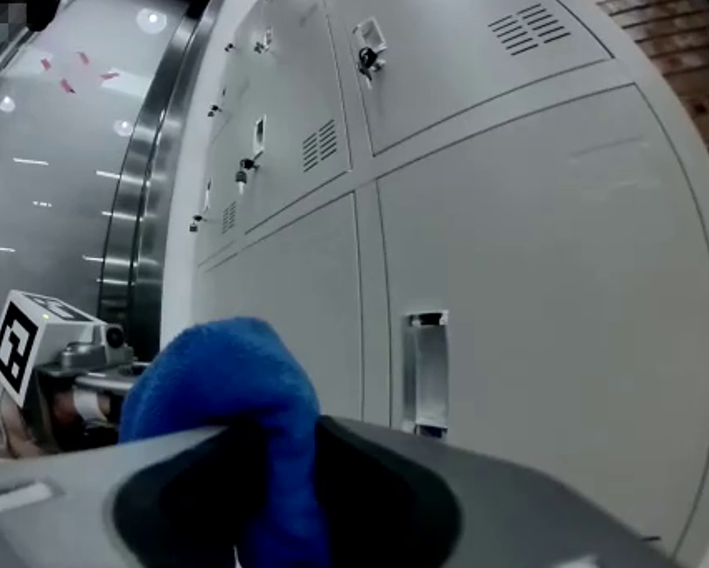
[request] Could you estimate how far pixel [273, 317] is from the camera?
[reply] 35.3 centimetres
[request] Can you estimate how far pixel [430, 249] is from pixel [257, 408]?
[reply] 19.3 centimetres
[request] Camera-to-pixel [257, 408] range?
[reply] 8.3 centimetres
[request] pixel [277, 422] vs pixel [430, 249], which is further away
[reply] Pixel [430, 249]
